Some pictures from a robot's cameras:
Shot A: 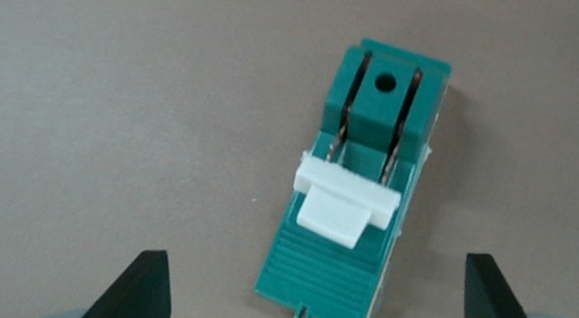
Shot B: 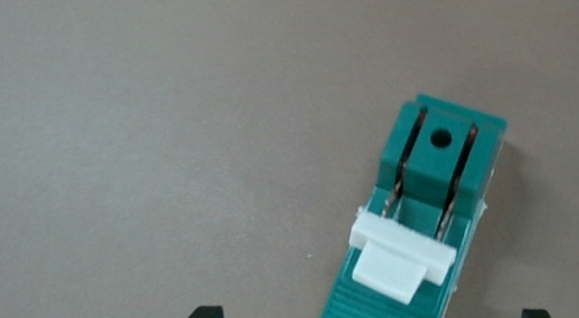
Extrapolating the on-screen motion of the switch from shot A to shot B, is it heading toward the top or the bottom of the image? The bottom.
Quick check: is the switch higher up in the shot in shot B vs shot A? No.
